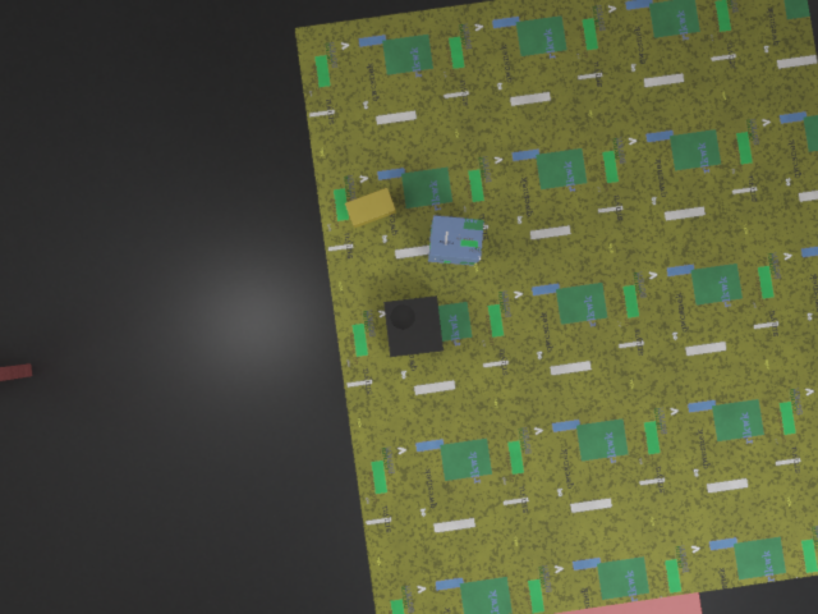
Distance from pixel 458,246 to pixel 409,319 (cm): 17 centimetres
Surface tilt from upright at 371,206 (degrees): 90°
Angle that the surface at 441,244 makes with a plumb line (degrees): 90°
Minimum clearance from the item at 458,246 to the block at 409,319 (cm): 7 centimetres
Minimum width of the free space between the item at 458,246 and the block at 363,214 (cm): 8 centimetres
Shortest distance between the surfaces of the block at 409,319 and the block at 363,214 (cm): 17 centimetres
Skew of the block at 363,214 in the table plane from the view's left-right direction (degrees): 21°
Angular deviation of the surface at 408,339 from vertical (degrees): 90°
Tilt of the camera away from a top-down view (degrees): 1°
